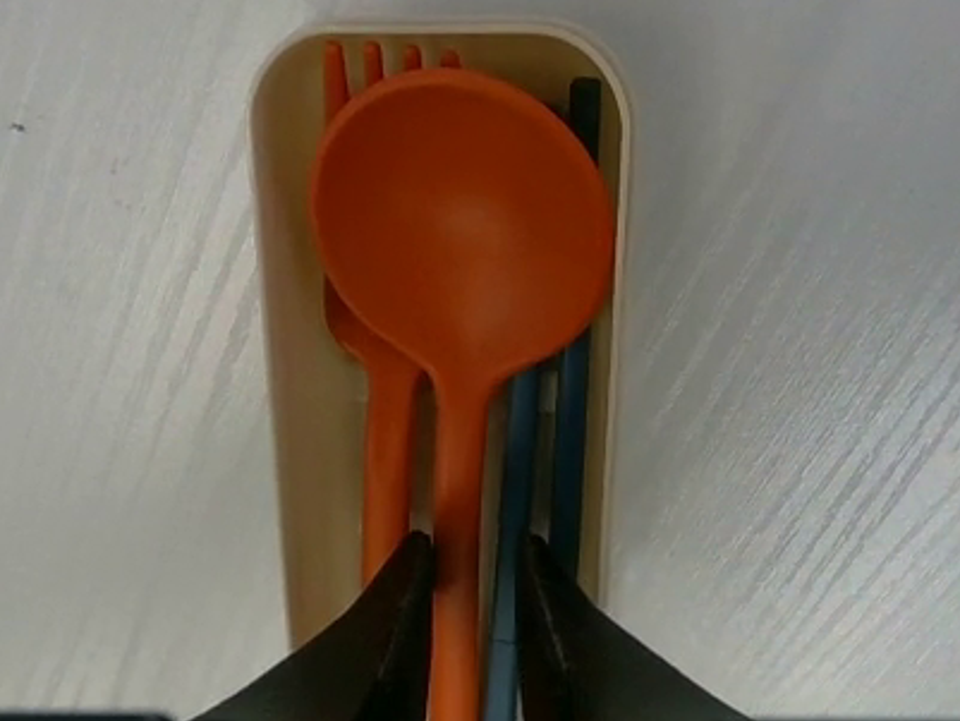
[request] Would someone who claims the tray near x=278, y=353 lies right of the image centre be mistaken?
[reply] yes
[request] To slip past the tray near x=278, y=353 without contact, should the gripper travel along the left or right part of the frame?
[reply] right
